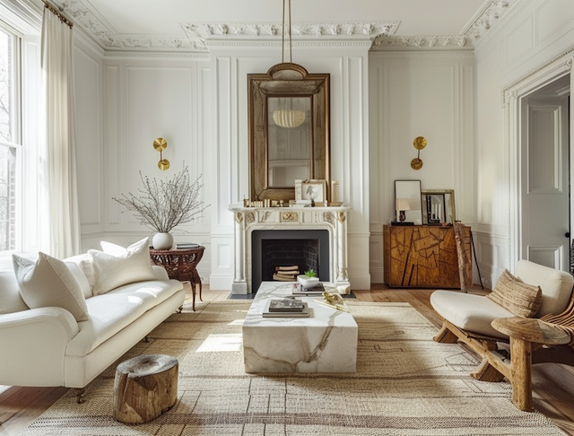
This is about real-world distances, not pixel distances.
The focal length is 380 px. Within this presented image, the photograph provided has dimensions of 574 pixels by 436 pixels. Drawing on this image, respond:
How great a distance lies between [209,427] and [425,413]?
3.64 ft

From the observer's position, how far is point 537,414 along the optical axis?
1.95 m

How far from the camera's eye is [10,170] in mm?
3910

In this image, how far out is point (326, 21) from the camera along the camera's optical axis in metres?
4.73

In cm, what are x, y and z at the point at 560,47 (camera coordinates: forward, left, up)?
(353, -256, 160)

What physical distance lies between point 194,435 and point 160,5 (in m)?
4.49

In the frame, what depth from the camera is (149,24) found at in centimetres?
484

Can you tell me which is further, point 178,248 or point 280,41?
point 280,41

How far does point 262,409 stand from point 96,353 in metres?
0.99

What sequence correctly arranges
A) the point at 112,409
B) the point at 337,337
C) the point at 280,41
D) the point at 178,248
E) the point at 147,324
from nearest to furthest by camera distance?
the point at 112,409, the point at 337,337, the point at 147,324, the point at 178,248, the point at 280,41

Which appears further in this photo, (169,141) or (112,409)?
(169,141)

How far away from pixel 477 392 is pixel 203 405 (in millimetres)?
1574

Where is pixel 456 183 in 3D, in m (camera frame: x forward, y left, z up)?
(5.41, -2.43, 0.50)

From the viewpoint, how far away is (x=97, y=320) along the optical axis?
230 cm

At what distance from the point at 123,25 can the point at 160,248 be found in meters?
3.00

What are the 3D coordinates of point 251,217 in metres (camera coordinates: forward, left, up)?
(4.84, 0.46, 0.01)

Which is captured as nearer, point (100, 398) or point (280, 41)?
point (100, 398)

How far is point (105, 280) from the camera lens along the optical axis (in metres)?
3.10

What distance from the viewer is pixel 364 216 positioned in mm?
5059

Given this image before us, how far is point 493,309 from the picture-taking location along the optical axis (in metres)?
2.59

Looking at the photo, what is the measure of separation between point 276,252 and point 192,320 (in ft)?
5.95

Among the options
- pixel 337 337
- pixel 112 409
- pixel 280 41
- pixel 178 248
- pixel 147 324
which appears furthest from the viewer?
pixel 280 41

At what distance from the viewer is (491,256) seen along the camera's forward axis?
196 inches
